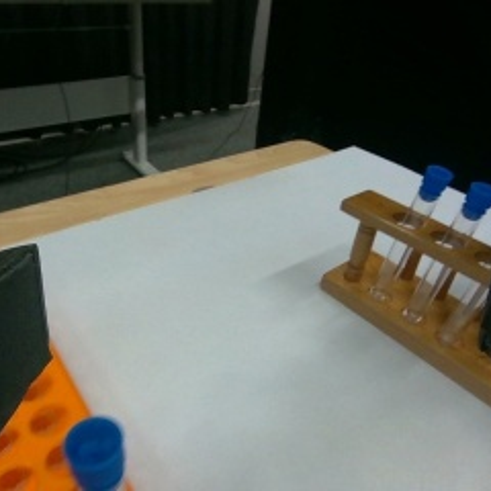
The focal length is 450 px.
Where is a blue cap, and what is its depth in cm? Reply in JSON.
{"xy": [93, 440], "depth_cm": 12.5}
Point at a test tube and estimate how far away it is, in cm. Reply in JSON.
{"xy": [438, 176], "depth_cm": 28.3}
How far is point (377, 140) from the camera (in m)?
1.259
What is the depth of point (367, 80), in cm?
123.4
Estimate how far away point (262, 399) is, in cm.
28.2
